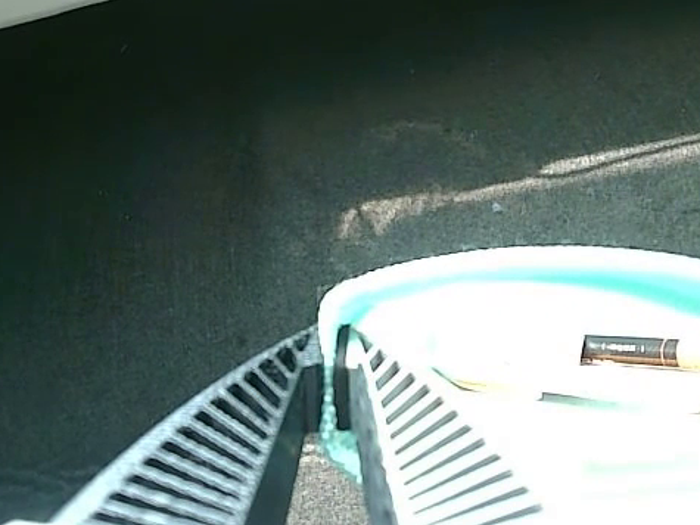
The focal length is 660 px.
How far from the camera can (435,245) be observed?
0.30 meters

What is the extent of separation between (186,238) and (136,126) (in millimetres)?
67

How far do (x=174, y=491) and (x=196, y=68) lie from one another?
0.952 feet

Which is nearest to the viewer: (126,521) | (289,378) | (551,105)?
(126,521)

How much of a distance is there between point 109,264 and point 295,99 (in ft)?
0.40

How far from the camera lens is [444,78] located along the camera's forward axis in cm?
31.3

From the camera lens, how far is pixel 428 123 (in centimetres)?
31.1

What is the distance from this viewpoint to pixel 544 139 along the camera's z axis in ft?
0.98

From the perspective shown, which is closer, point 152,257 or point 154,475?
point 154,475

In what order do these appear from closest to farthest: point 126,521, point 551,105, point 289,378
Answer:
point 126,521
point 289,378
point 551,105

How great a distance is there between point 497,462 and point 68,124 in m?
0.33

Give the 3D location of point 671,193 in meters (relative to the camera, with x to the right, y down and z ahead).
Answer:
(0.140, -0.030, 0.282)

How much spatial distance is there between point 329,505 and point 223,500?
213 millimetres

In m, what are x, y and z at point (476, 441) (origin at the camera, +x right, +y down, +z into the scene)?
(0.019, 0.027, 0.101)

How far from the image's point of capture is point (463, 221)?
30.0 centimetres

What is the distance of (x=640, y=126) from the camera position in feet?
0.95

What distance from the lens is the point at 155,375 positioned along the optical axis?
321 mm

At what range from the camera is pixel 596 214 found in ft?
0.94

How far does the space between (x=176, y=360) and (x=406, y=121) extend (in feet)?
0.51

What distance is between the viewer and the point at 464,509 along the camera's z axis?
8.8cm

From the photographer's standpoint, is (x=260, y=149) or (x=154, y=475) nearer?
(x=154, y=475)

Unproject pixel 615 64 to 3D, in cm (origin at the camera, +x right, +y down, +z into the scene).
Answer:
(12.1, -9.0, 29.6)

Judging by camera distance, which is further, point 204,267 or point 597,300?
point 204,267
